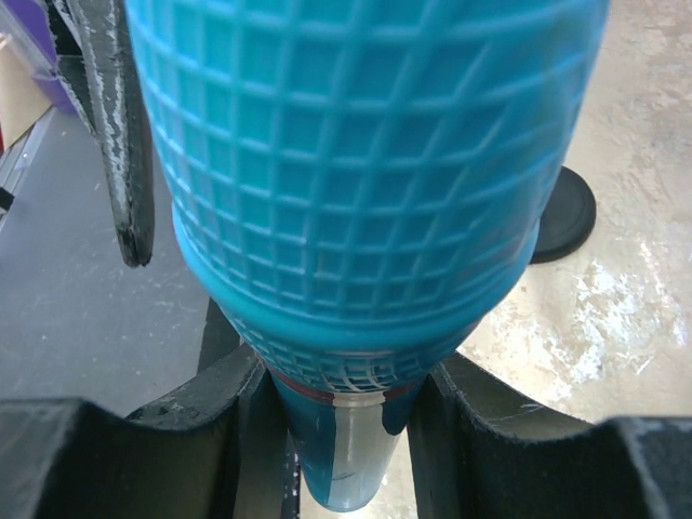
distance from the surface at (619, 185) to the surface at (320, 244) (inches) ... 18
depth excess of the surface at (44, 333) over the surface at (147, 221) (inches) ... 19
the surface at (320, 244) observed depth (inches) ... 2
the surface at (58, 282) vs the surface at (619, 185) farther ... surface at (58, 282)
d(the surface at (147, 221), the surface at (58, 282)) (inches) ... 24
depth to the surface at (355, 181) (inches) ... 2
